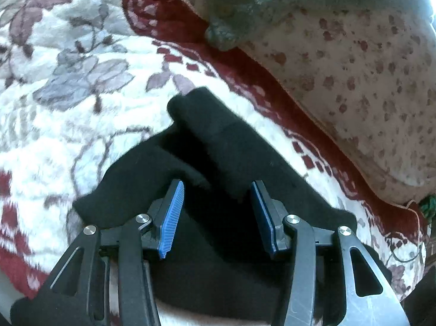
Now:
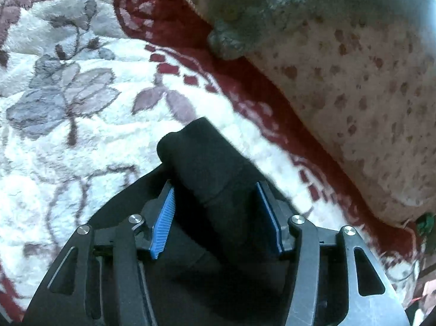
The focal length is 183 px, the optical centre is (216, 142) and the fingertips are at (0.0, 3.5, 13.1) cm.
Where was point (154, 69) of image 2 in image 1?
[162, 58]
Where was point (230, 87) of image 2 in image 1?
[227, 73]
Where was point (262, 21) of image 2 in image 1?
[250, 15]
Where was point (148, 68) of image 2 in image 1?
[156, 58]
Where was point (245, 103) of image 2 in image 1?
[240, 85]
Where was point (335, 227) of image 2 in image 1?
[332, 198]
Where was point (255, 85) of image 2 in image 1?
[248, 71]
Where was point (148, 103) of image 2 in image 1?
[158, 84]
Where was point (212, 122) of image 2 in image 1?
[212, 91]
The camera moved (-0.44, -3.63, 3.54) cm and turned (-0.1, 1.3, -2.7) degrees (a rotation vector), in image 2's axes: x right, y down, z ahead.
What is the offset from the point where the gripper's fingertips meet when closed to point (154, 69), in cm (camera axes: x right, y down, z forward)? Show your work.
Match in image 1: (162, 58)
Lens distortion: too large to triangulate
Depth by eye ~ 19.8 cm
Right of the camera ~ -7.4 cm
Down from the camera ~ -8.8 cm
From the fingertips = (right, down, depth) - fingertips = (-7.4, -8.8, 19.8) - (0.0, 3.5, 13.1) = (-7.4, -12.3, 6.7) cm
Would the fingertips close on that exact spot? no
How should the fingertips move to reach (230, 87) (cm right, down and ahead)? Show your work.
Match in image 1: (227, 73)
Lens distortion: too large to triangulate
Depth by eye ~ 25.1 cm
Right of the camera ~ 2.1 cm
Down from the camera ~ -7.8 cm
From the fingertips = (right, down, depth) - fingertips = (2.1, -7.8, 25.1) - (0.0, 3.5, 13.1) = (2.1, -11.3, 12.0) cm
Would the fingertips close on that exact spot? no
